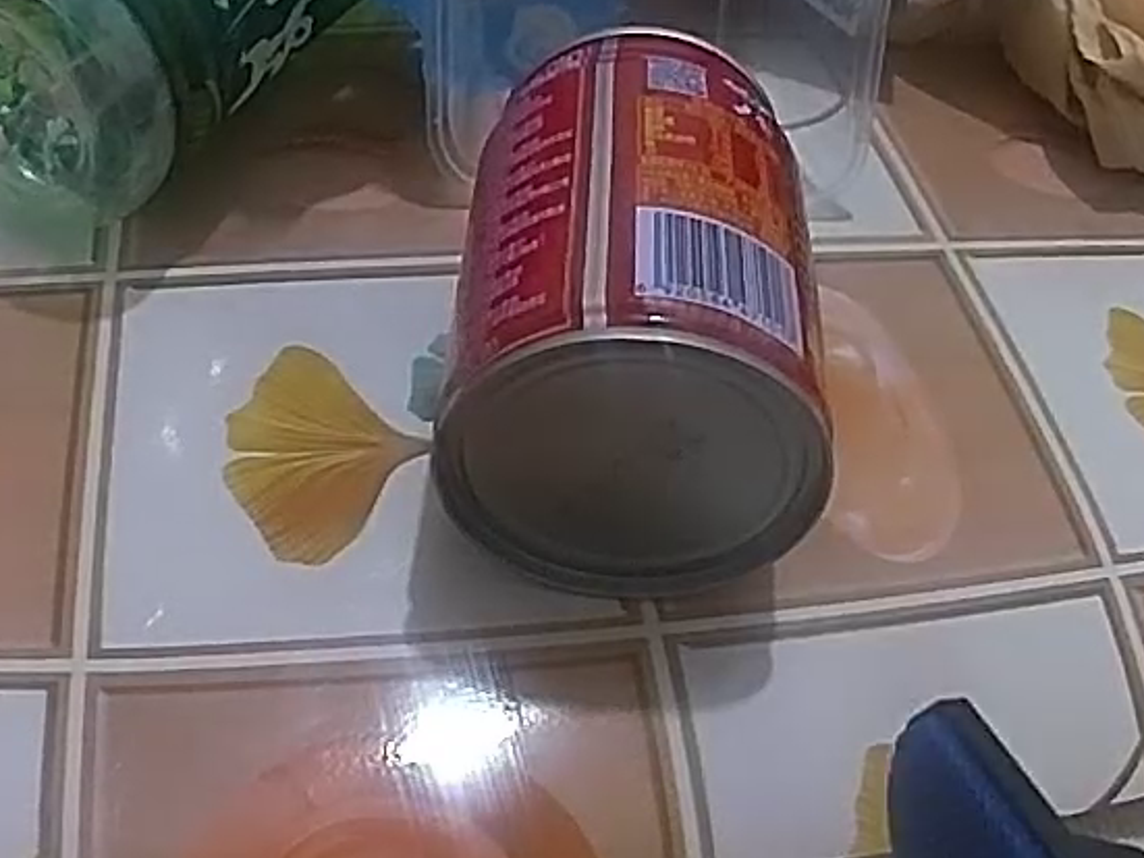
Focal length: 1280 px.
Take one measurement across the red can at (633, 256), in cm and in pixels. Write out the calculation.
Actual size ≈ 10.5 cm
Endpoints: (633, 28), (633, 597)
Apparent size = 597 - 28 = 569 px
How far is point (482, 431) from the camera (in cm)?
19.8
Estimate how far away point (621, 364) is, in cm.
18.3
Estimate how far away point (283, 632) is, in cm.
21.8
